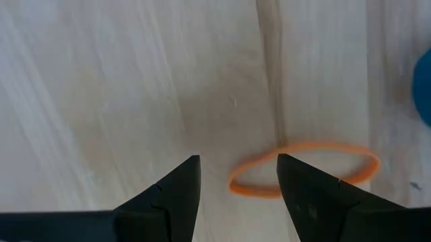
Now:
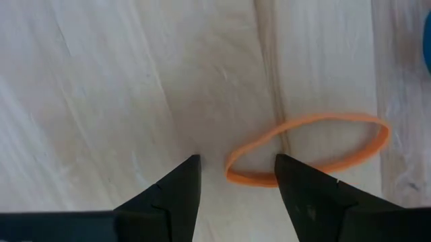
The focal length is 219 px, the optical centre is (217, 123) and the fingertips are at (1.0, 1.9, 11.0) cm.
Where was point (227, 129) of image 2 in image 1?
[234, 148]
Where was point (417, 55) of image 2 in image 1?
[407, 96]
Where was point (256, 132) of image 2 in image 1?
[259, 152]
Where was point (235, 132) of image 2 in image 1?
[240, 150]
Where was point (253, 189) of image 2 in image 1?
[253, 201]
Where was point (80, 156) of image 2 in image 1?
[105, 162]
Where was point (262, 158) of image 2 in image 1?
[263, 175]
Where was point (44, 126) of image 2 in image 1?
[76, 133]
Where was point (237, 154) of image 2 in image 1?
[241, 168]
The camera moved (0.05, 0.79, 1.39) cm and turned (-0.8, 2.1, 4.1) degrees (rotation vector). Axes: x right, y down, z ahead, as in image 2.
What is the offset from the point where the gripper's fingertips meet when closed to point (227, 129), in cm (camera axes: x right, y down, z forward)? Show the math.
Same point in image 1: (234, 148)
Lens distortion: small
Without the rotation = (234, 148) rotated by (0.8, -2.1, -4.1) degrees = (228, 144)
Shift in y = 144 − 129 = 15 px
Pixels from centre = 144 − 123 = 21 px
Depth = (focal length × move down − pixels from centre × move ahead) ÷ shift = (219 × 0.79 − 21 × 1.39) ÷ 15 = (173.01 − 29.19) ÷ 15 = 143.82 ÷ 15 = 9.6 cm
Right of the camera = (x − centre x) × depth ÷ focal length = (227 − 217) × 9.6 ÷ 219 = 0.4 cm
Down from the camera = (y − centre y) × depth ÷ focal length = (129 − 123) × 9.6 ÷ 219 = 0.3 cm
Offset = (right, down, depth) − fingertips = (0.4, 0.3, 9.6) − (1.0, 1.9, 11.0) = (-0.6, -1.6, -1.4) cm
Between the fingers? no
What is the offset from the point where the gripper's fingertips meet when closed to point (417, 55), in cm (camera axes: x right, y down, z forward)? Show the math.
Same point in image 1: (407, 96)
Lens distortion: small
Without the rotation = (407, 96) rotated by (0.8, -2.1, -4.1) degrees = (391, 81)
Shift in x = 391 − 417 = -26 px
Pixels from centre = 391 − 217 = 174 px
Depth = (focal length × move right − pixels from centre × move ahead) ÷ shift = (219 × 0.05 − 174 × 1.39) ÷ (-26) = (10.95 − 241.86) ÷ (-26) = -230.91 ÷ (-26) = 8.9 cm
Right of the camera = (x − centre x) × depth ÷ focal length = (417 − 217) × 8.9 ÷ 219 = 8.1 cm
Down from the camera = (y − centre y) × depth ÷ focal length = (55 − 123) × 8.9 ÷ 219 = -2.8 cm
Offset = (right, down, depth) − fingertips = (8.1, -2.8, 8.9) − (1.0, 1.9, 11.0) = (7.1, -4.7, -2.1) cm
Between the fingers? no
